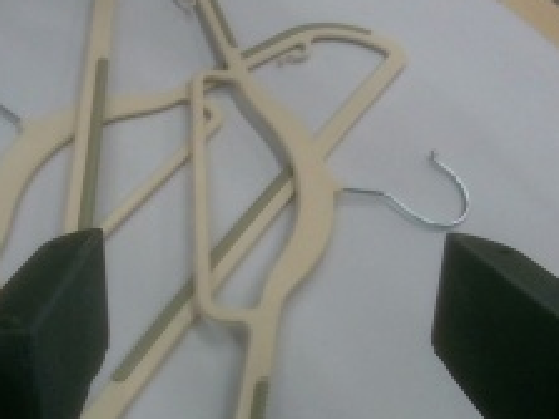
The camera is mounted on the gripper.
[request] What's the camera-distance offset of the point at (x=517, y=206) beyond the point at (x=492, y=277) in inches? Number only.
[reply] 9.1
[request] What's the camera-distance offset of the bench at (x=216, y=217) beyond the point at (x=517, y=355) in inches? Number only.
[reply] 7.1
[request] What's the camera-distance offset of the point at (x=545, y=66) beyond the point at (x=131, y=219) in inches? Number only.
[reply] 6.2
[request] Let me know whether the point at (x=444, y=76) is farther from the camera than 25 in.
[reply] No.
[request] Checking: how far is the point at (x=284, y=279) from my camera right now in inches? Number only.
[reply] 9.7
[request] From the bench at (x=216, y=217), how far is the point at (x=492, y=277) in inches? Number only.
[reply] 7.3
